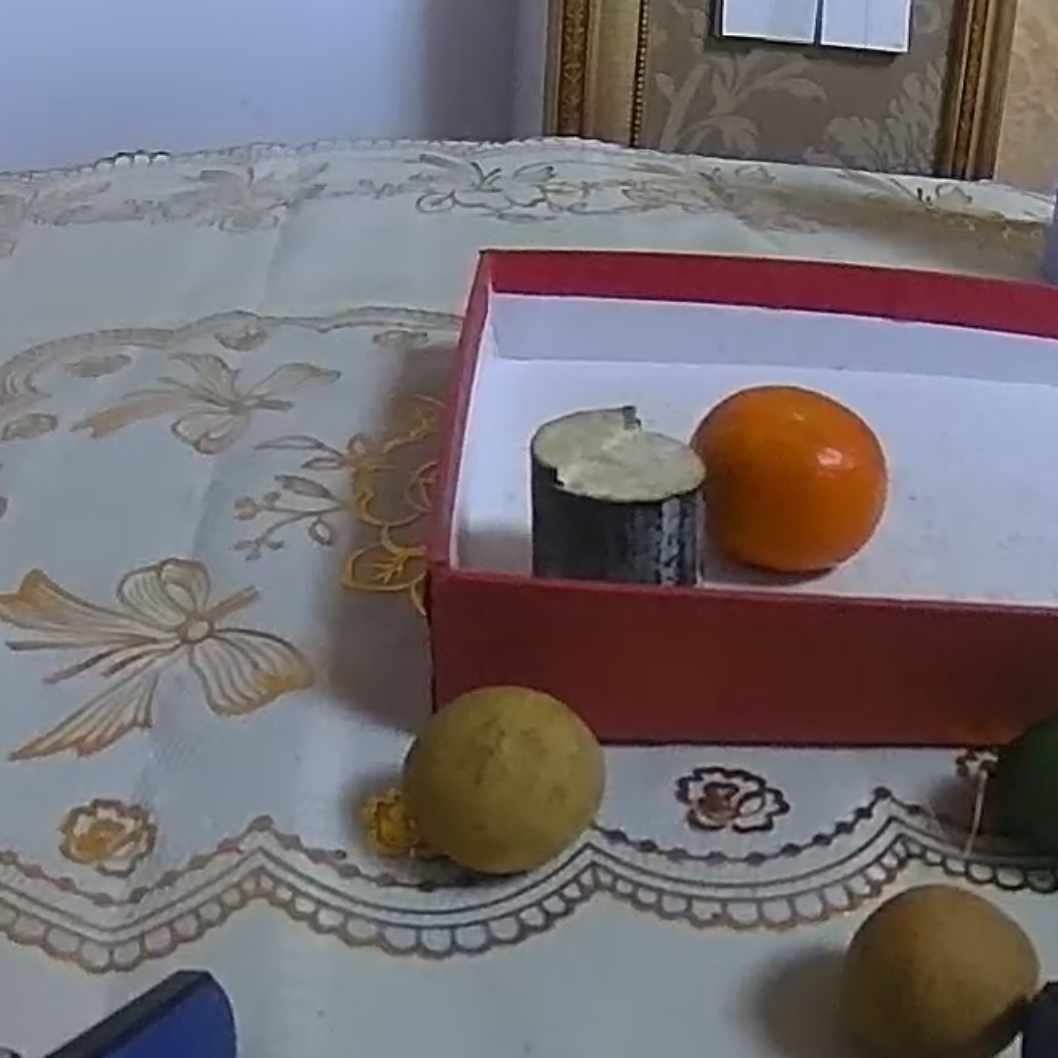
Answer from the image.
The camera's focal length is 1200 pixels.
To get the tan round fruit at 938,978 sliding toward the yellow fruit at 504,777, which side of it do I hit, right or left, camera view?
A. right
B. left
A. right

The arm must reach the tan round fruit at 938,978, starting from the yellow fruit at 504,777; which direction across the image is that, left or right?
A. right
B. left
A. right

